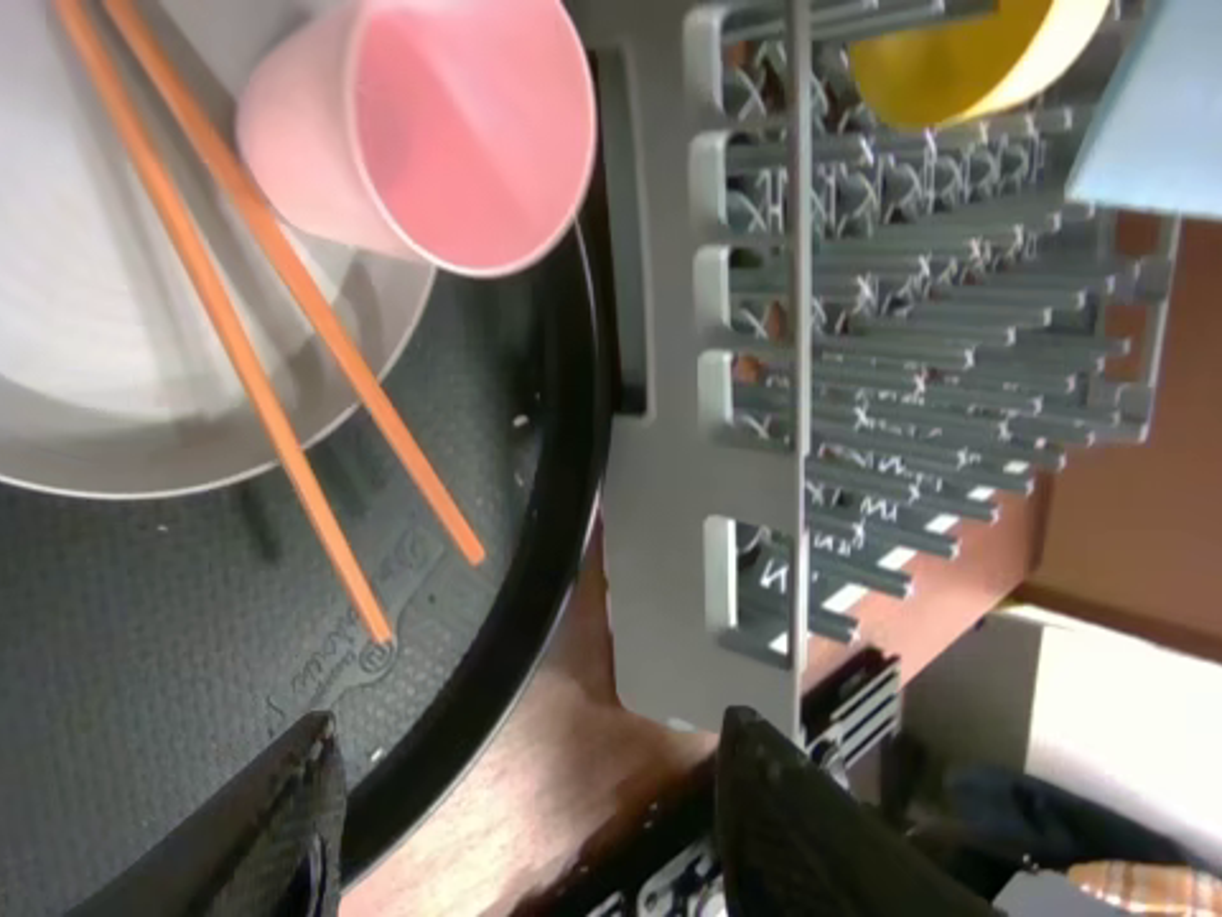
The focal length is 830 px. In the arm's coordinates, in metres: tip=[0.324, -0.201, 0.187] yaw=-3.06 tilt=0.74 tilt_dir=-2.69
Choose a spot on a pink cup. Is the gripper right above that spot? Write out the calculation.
Pink cup: at (446, 77)
Going straight down, the gripper lands at: (117, 475)
Error right in the picture ≈ 0.077 m
Error up in the picture ≈ 0.106 m
Picture right, in the arm's axes = (cos(yaw), sin(yaw)) = (cos(-3.06), sin(-3.06)) = (-0.997, -0.082)
Picture up, in the arm's axes = (-sin(yaw), cos(yaw)) = (0.082, -0.997)
Move = error right × picture right + error up × picture up = 0.077 × (-0.997, -0.082) + 0.106 × (0.082, -0.997) = (-0.068, -0.112) m
New position = tip + move = (0.324, -0.201) + (-0.068, -0.112) = (0.256, -0.313) m
Distance to move = √((-0.068)² + (-0.112)²) = 0.131 m
Lined up (within 0.02 m)? 0.131 ≥ 0.02, so no
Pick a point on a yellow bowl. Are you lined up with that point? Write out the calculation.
Yellow bowl: at (945, 75)
Going straight down, the gripper lands at: (117, 475)
Error right in the picture ≈ 0.338 m
Error up in the picture ≈ 0.147 m
Picture right, in the arm's axes = (cos(yaw), sin(yaw)) = (cos(-3.06), sin(-3.06)) = (-0.997, -0.082)
Picture up, in the arm's axes = (-sin(yaw), cos(yaw)) = (0.082, -0.997)
Move = error right × picture right + error up × picture up = 0.338 × (-0.997, -0.082) + 0.147 × (0.082, -0.997) = (-0.325, -0.174) m
New position = tip + move = (0.324, -0.201) + (-0.325, -0.174) = (-0.001, -0.375) m
Distance to move = √((-0.325)² + (-0.174)²) = 0.369 m
Lined up (within 0.02 m)? 0.369 ≥ 0.02, so no
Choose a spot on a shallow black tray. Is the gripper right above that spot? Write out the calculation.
Shallow black tray: at (21, 661)
Going straight down, the gripper lands at: (117, 475)
Error right in the picture ≈ -0.026 m
Error up in the picture ≈ -0.055 m
Picture right, in the arm's axes = (cos(yaw), sin(yaw)) = (cos(-3.06), sin(-3.06)) = (-0.997, -0.082)
Picture up, in the arm's axes = (-sin(yaw), cos(yaw)) = (0.082, -0.997)
Move = error right × picture right + error up × picture up = -0.026 × (-0.997, -0.082) + (-0.055) × (0.082, -0.997) = (0.021, 0.057) m
New position = tip + move = (0.324, -0.201) + (0.021, 0.057) = (0.345, -0.144) m
Distance to move = √(0.021² + 0.057²) = 0.061 m
Lined up (within 0.02 m)? 0.061 ≥ 0.02, so no
